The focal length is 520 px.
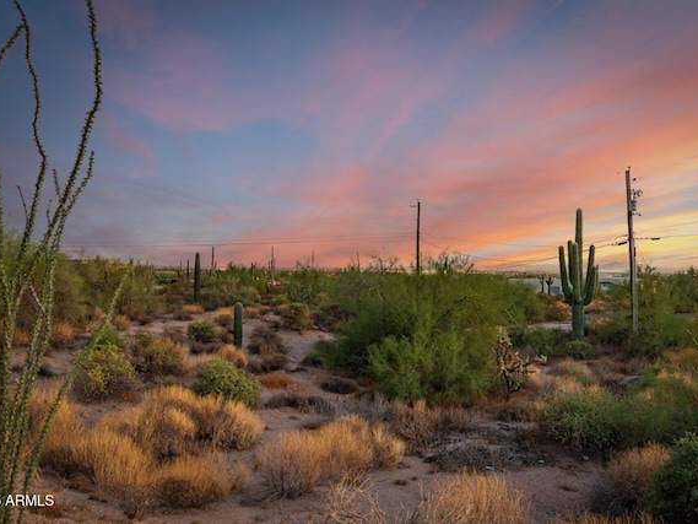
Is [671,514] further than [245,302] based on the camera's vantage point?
No

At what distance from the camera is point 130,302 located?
24.9 m

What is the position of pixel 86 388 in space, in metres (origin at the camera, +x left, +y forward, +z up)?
(5.98, 11.98, -2.89)

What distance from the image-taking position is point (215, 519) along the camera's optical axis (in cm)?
636

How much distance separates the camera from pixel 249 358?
65.2ft

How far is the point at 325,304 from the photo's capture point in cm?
2986

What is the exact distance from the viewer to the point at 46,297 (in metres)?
3.30

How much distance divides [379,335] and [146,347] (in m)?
6.95

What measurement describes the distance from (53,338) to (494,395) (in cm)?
1377

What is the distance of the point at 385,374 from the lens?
45.7 ft

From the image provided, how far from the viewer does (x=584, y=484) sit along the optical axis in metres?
8.08

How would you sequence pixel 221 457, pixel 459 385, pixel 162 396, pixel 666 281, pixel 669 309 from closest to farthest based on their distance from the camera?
pixel 221 457 < pixel 162 396 < pixel 459 385 < pixel 669 309 < pixel 666 281

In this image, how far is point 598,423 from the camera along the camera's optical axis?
32.1ft

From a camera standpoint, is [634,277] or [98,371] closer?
[98,371]

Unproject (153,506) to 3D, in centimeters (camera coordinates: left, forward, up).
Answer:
(241, 649, -302)

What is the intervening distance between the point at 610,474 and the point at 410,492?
294 centimetres

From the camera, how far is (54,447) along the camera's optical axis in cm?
764

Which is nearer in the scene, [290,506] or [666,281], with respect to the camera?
[290,506]

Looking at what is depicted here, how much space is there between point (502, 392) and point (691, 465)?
8643 millimetres

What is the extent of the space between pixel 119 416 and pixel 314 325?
17298 mm

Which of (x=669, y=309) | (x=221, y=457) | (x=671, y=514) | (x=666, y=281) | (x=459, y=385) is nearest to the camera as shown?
(x=671, y=514)

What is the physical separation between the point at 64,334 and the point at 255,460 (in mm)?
11386

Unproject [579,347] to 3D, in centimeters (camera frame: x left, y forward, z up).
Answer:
(-978, 2185, -365)
